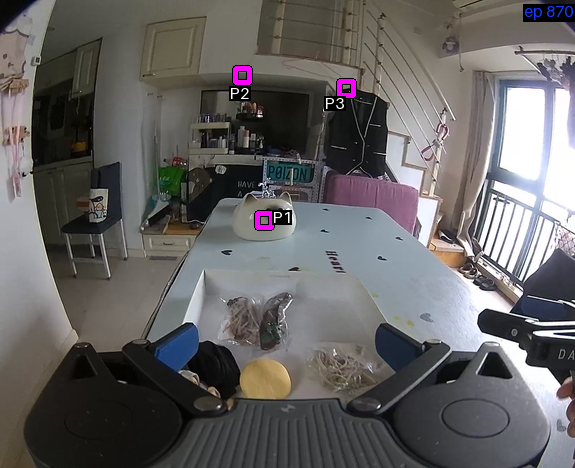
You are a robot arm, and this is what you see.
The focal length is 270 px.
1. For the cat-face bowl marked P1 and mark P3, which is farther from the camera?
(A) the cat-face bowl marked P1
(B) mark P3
B
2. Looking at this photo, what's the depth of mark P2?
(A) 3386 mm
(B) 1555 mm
B
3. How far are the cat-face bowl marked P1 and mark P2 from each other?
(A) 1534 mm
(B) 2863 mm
A
